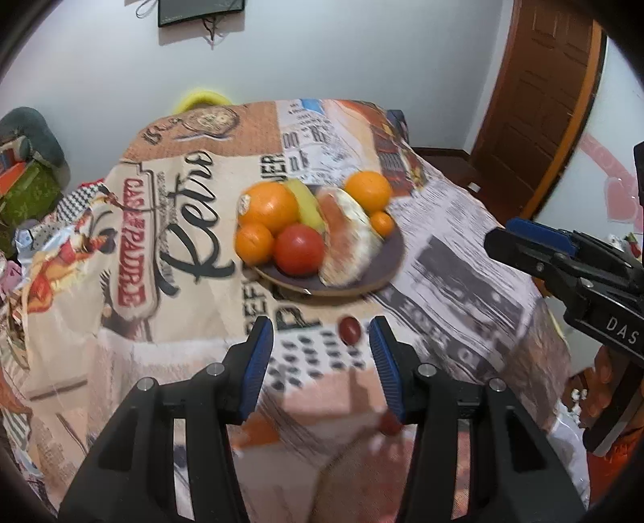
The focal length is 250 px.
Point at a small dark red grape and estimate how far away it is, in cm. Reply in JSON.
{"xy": [349, 329], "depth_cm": 20.5}
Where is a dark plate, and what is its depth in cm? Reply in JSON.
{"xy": [387, 260], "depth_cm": 26.6}
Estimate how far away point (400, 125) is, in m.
1.26
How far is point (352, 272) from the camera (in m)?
0.22
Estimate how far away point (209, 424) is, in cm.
5.1
